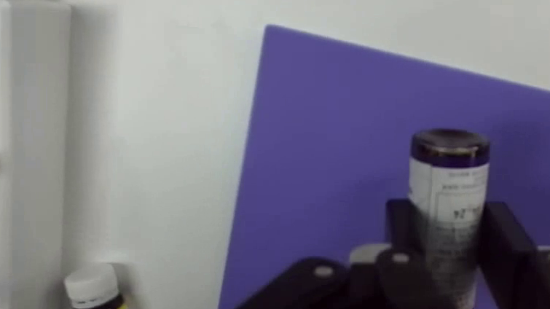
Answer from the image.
The papery label at 452,192 sits 15.3 centimeters from the camera.
Seen from the camera, the glossy-ended bottle at 450,157 lies at a depth of 15.1 centimeters.
The mat at 328,146 has a depth from the camera of 23.6 centimeters.
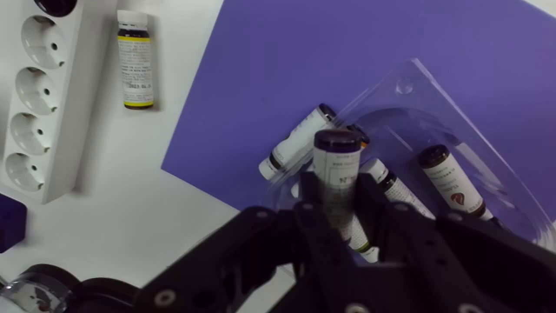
The surface at 236,29 sits 25.5 centimeters from the camera.
Seen from the camera, the surface at 459,204 lies at a depth of 25.5 centimeters.
The white-labelled bottle at 337,169 has a depth from the camera of 15.7 centimeters.
